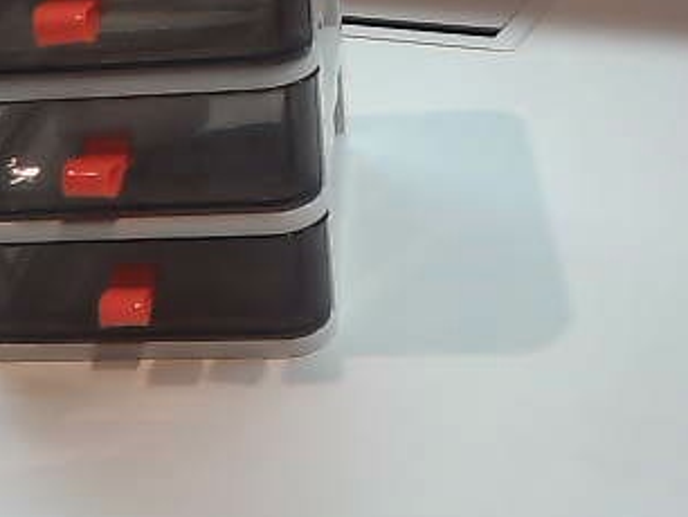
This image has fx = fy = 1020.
Q1. How far is the surface at (484, 450) from me, looking through this camera?
[1] 0.170 m
[2] 0.308 m
A1. 2

Q2. Which is nearer to the camera, would you say: the surface at (680, 259) or the surface at (493, 477)?
[1] the surface at (680, 259)
[2] the surface at (493, 477)
A2. 2

Q3. Not the pixel distance, the real one: how far is the surface at (234, 425) from the surface at (480, 309)?
[1] 0.101 m
[2] 0.047 m
[3] 0.461 m
[4] 0.216 m
A3. 1

Q4. The surface at (480, 309) or the surface at (113, 446), farther from camera?
[1] the surface at (113, 446)
[2] the surface at (480, 309)
A4. 2

Q5. Estimate the distance from the camera to the surface at (403, 333).
[1] 0.358 m
[2] 0.781 m
A5. 1

Q6. Estimate the true distance between the surface at (113, 446) and the surface at (403, 333).
[1] 0.175 m
[2] 0.107 m
[3] 0.471 m
[4] 0.287 m
A6. 2

